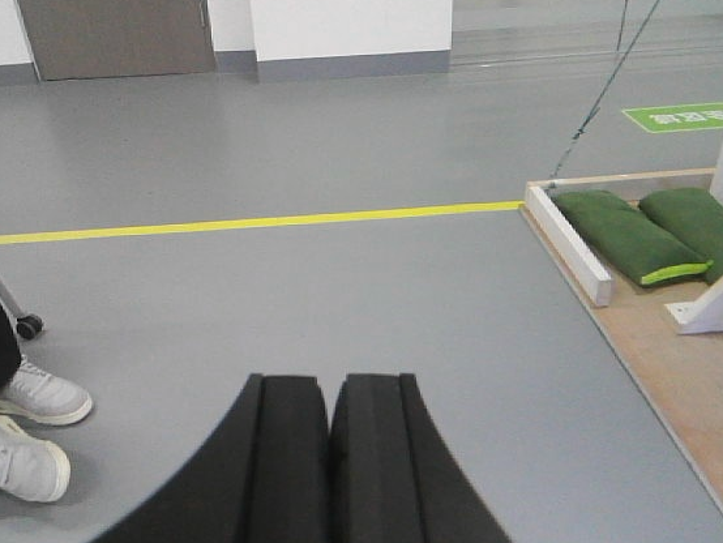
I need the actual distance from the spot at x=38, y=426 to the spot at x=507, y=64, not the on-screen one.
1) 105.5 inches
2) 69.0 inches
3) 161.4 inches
1) 105.5 inches

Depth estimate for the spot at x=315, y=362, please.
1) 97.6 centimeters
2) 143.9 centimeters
2) 143.9 centimeters

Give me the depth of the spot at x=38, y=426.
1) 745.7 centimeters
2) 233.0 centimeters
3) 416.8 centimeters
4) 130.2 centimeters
4) 130.2 centimeters

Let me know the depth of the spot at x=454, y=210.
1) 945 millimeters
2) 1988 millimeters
2) 1988 millimeters

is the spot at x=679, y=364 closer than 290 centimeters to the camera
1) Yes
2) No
1) Yes

